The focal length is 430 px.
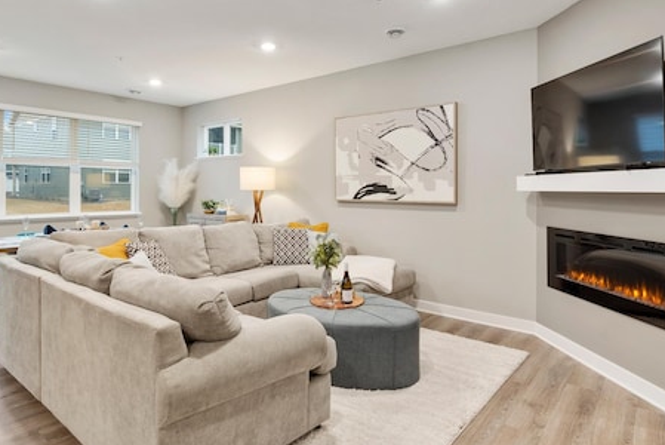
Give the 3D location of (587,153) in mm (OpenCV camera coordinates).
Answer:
(1752, -479, 2960)

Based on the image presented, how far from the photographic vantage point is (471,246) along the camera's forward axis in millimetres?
4127

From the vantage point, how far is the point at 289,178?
5.58 m

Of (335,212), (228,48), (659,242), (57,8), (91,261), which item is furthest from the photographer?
(335,212)

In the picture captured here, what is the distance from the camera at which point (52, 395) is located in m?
2.24

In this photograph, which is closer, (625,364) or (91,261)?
(91,261)

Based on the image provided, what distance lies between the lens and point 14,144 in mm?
5277

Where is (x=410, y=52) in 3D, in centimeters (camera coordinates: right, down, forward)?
(80, -174, 432)

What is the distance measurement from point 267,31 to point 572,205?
2923 millimetres

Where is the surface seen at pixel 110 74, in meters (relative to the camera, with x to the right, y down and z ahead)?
(-2.70, -1.79, 5.03)

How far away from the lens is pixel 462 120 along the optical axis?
410 centimetres

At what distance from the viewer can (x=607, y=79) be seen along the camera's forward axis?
108 inches

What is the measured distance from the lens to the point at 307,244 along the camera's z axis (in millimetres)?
4569

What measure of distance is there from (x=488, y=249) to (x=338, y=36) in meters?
2.42

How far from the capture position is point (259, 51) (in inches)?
166

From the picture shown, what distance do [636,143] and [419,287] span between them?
2.40 meters

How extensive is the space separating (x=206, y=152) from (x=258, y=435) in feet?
18.4

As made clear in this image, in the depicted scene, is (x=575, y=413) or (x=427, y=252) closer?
(x=575, y=413)

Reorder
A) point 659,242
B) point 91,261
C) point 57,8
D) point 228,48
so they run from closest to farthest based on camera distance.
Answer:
point 91,261 → point 659,242 → point 57,8 → point 228,48

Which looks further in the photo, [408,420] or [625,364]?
[625,364]

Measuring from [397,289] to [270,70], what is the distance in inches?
113

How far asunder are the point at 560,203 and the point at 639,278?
0.86m

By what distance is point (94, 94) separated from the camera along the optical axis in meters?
5.93
